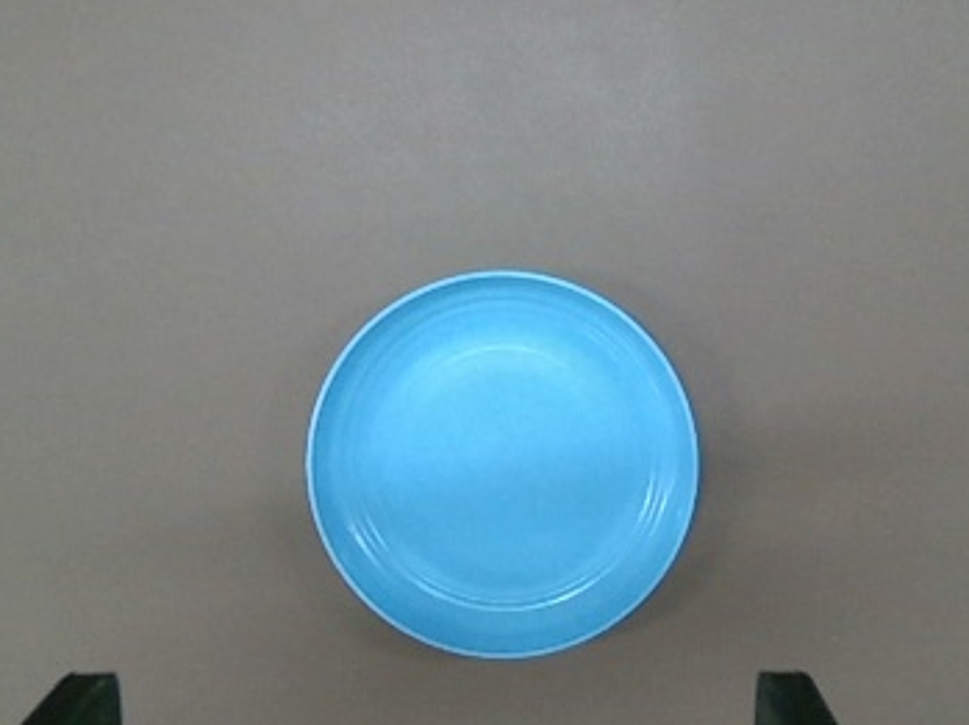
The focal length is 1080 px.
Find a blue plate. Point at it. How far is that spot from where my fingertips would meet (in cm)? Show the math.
Where the fingertips would meet: pixel (440, 697), depth ≈ 16.4 cm
Blue plate: pixel (503, 437), depth ≈ 55.9 cm
Ahead = object depth − fingertip depth = 55.9 − 16.4 = 39.5 cm
Right of the fingertips ≈ 0.8 cm
Down from the fingertips ≈ 1.4 cm
Total distance = √(ahead² + right² + down²) = √(39.5² + 0.8² + 1.4²) = 39.5 cm
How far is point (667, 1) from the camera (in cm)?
55.4
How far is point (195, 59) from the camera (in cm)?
56.1
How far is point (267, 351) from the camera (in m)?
0.566
